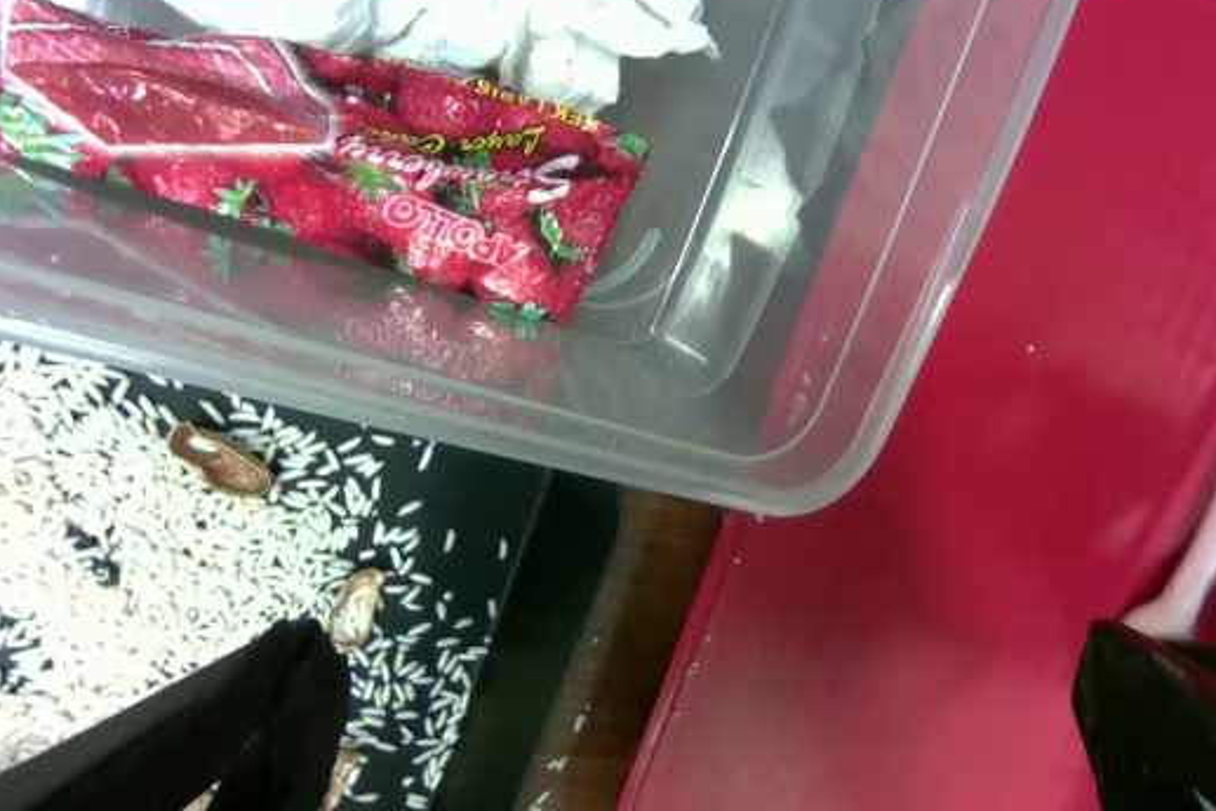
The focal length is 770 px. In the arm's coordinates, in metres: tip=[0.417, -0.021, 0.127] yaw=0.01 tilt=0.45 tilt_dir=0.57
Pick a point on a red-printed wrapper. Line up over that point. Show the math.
Red-printed wrapper: at (313, 163)
Going straight down, the gripper lands at: (530, 410)
Error right in the picture ≈ -0.048 m
Error up in the picture ≈ 0.065 m
Picture right, in the arm's axes = (cos(yaw), sin(yaw)) = (cos(0.01), sin(0.01)) = (1.000, 0.010)
Picture up, in the arm's axes = (-sin(yaw), cos(yaw)) = (-0.010, 1.000)
Move = error right × picture right + error up × picture up = -0.048 × (1.000, 0.010) + 0.065 × (-0.010, 1.000) = (-0.049, 0.065) m
New position = tip + move = (0.417, -0.021) + (-0.049, 0.065) = (0.368, 0.044) m
Distance to move = √((-0.049)² + 0.065²) = 0.081 m
Lined up already (within 0.02 m)? 0.081 ≥ 0.02, so no
